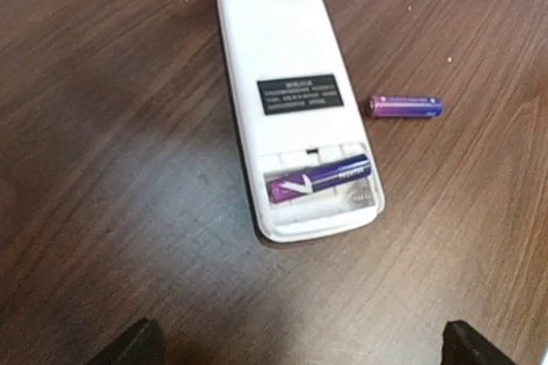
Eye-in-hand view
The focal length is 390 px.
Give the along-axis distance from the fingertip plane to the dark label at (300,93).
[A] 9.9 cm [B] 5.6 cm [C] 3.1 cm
[A] 9.9 cm
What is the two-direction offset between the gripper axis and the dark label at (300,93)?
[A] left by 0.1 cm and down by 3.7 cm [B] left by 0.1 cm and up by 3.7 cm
[B] left by 0.1 cm and up by 3.7 cm
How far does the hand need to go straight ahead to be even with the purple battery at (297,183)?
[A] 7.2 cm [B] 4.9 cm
[A] 7.2 cm
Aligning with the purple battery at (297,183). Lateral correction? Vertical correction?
Left by 0.2 cm and up by 0.8 cm
